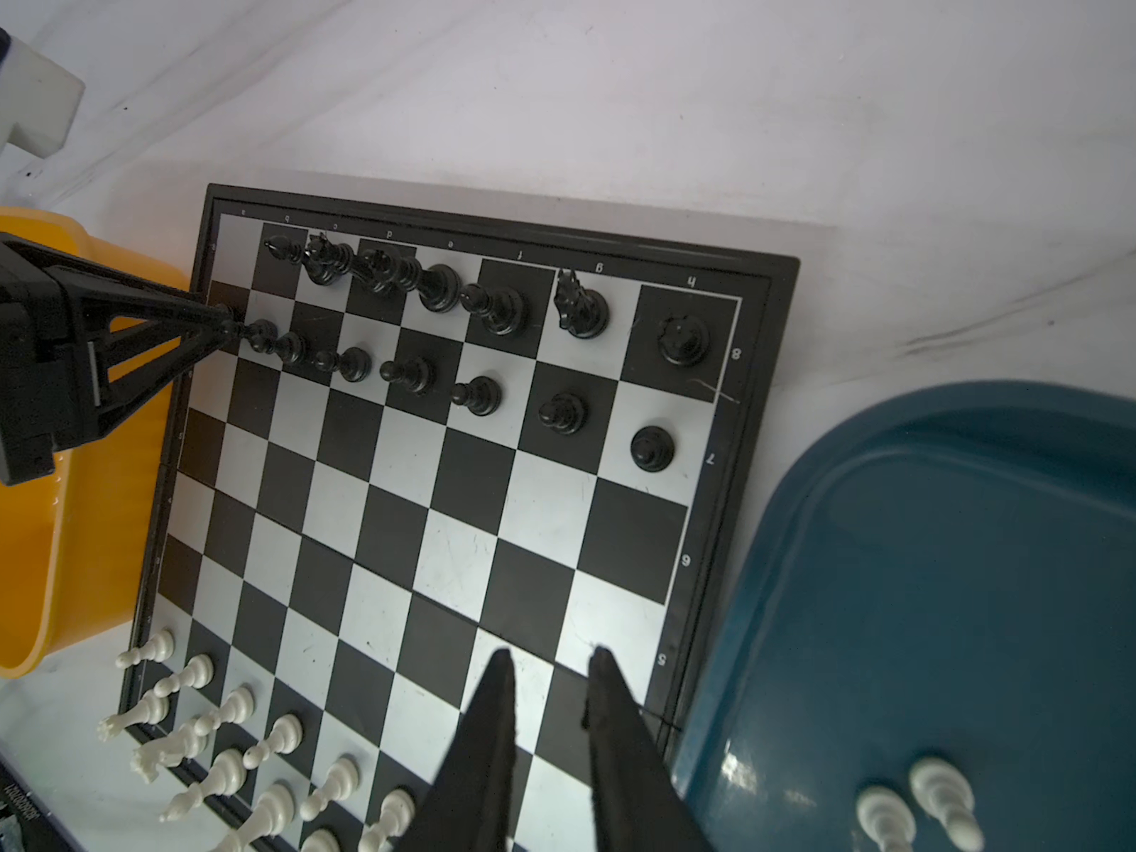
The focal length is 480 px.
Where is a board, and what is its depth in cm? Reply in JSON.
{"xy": [377, 537], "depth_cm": 22.4}
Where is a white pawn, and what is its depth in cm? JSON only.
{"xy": [282, 740], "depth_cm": 23.3}
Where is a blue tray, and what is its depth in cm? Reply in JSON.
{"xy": [987, 605], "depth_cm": 15.1}
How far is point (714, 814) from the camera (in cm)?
18.0
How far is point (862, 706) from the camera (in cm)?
16.3
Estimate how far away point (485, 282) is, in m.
0.21
